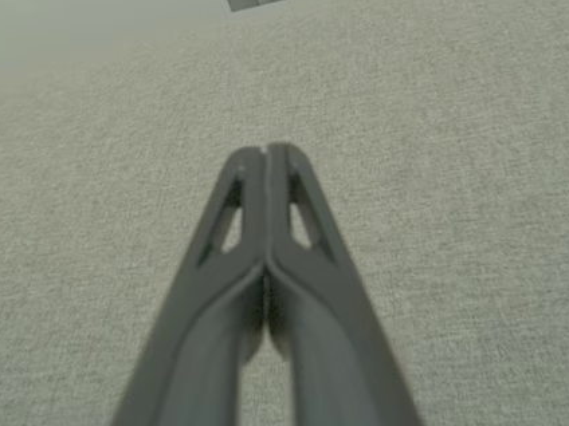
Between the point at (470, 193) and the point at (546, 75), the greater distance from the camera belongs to the point at (546, 75).
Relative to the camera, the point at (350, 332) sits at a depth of 74 millimeters.
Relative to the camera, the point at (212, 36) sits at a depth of 456 millimeters.
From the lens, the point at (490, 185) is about 270 millimeters away.
